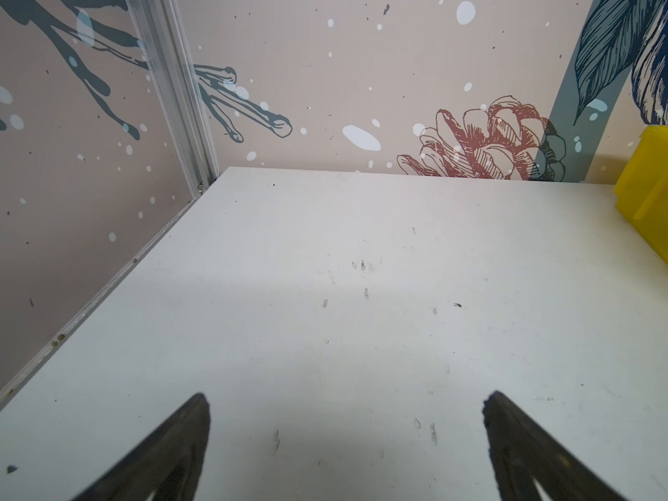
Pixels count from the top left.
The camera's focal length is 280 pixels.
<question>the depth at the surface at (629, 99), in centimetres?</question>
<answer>37.7 centimetres.</answer>
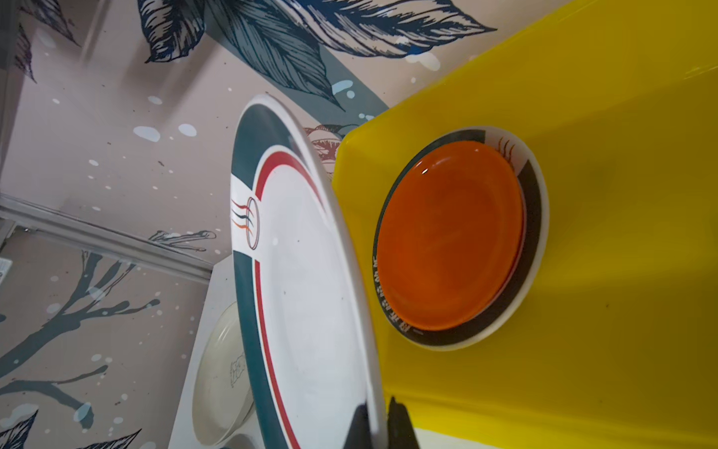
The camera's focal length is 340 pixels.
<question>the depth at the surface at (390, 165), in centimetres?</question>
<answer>36.6 centimetres.</answer>
